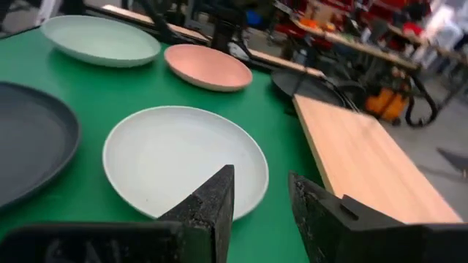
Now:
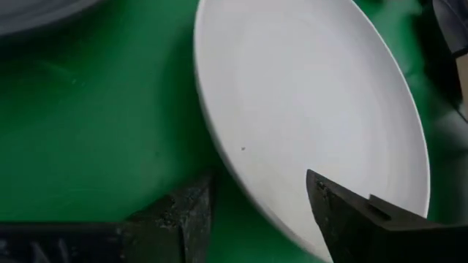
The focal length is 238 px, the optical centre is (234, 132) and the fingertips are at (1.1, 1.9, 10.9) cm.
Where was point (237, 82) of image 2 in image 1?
[142, 173]
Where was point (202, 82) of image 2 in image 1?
[113, 184]
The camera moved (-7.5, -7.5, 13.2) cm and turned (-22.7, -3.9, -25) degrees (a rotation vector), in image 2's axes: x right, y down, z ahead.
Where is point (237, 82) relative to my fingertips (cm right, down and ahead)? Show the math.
In image 1: (142, 173)
Lens distortion: small
With the camera's turn undone = (142, 173) rotated by (22.7, 3.9, 25) degrees = (168, 40)
Parallax in x = 168 - 237 = -69 px
Pixels from centre = 168 - 234 = -66 px
Depth = (focal length * move right - pixels from centre * move ahead) / parallax = (238 * (-7.5) - (-66) * 13.2) / (-69) = (-1785 - (-871.2)) / (-69) = -913.8 / (-69) = 13.2 cm
Right of the camera = (x - centre x) * depth / focal length = (237 - 234) * 13.2 / 238 = 0.2 cm
Down from the camera = (y - centre y) * depth / focal length = (82 - 132) * 13.2 / 238 = -2.8 cm
From the fingertips = (right, down, depth) - fingertips = (0.2, -2.8, 13.2) - (1.1, 1.9, 10.9) = (-0.9, -4.7, 2.3) cm
Between the fingers? no
